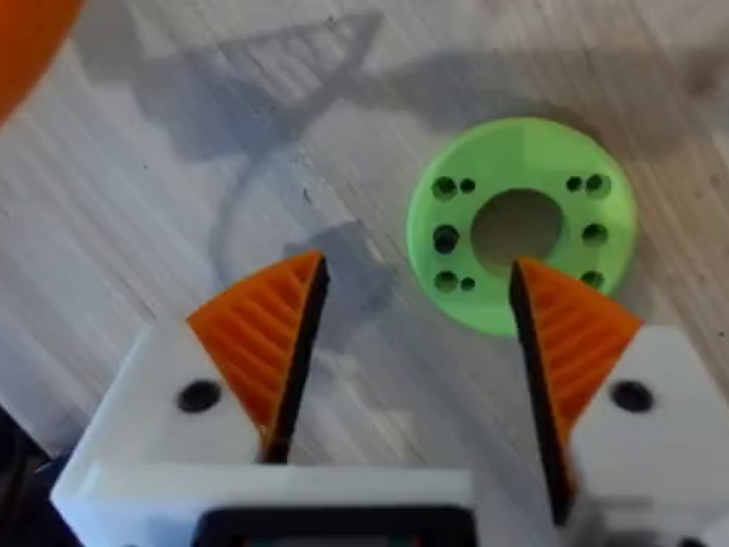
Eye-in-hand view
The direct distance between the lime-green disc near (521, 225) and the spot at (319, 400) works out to 5 inches.
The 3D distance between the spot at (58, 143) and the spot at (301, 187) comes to 4 inches.
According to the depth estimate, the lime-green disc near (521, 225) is 9 inches from the camera.
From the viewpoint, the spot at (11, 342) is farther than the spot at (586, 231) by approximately 3 inches.
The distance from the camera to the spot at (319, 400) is 11 inches.
